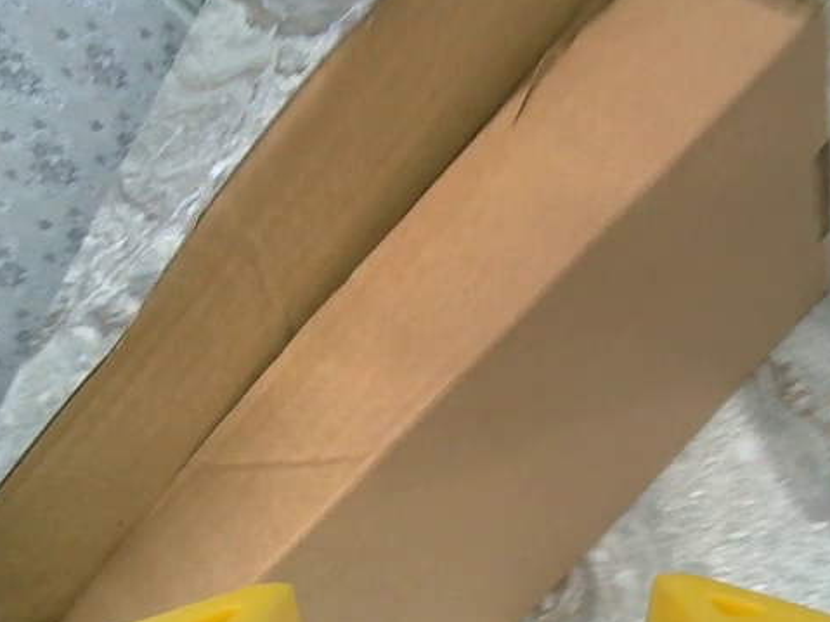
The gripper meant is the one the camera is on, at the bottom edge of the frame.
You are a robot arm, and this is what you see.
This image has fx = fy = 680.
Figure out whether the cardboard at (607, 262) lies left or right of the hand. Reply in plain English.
Right.
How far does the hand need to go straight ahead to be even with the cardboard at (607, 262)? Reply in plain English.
92 millimetres forward.
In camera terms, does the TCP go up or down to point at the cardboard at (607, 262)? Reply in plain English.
Up, as the camera sees it.
